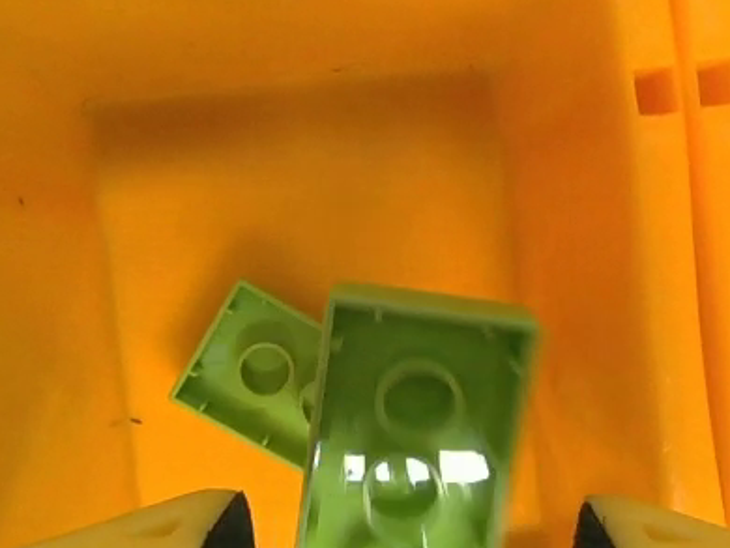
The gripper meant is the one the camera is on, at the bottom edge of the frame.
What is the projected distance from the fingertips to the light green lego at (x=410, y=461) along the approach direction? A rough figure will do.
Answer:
2 cm
